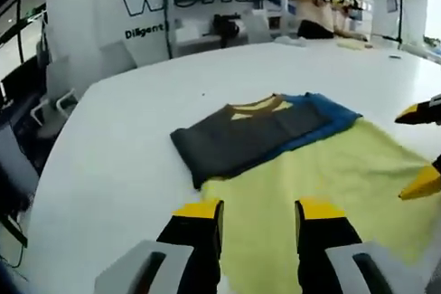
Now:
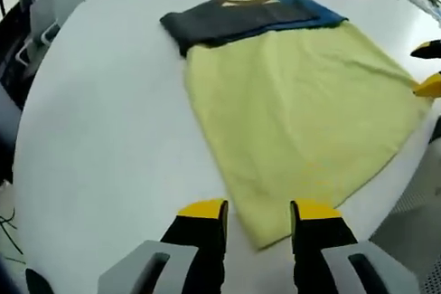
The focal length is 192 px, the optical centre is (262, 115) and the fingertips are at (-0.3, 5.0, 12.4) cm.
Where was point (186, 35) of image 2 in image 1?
[199, 165]
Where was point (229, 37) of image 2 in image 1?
[243, 166]
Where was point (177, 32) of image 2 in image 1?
[189, 158]
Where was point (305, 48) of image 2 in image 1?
[322, 166]
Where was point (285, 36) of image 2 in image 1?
[300, 155]
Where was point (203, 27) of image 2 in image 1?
[216, 154]
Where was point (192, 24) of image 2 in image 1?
[204, 149]
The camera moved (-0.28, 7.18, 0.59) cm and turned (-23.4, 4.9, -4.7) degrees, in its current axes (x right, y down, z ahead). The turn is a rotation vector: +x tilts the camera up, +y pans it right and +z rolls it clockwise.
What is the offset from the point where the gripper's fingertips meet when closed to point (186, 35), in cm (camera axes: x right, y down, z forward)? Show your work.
Match in image 1: (199, 165)
Lens distortion: too large to triangulate
Depth ~ 23.9 cm
Right of the camera ~ -10.6 cm
Down from the camera ~ -11.3 cm
Offset = (right, down, depth) - fingertips = (-10.6, -11.3, 23.9) - (-0.3, 5.0, 12.4) = (-10.3, -16.3, 11.5) cm
Between the fingers? no
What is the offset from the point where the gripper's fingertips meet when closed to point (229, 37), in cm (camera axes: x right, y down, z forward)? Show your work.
Match in image 1: (243, 166)
Lens distortion: too large to triangulate
Depth ~ 25.8 cm
Right of the camera ~ -4.8 cm
Down from the camera ~ -11.3 cm
Offset = (right, down, depth) - fingertips = (-4.8, -11.3, 25.8) - (-0.3, 5.0, 12.4) = (-4.5, -16.3, 13.4) cm
Between the fingers? no
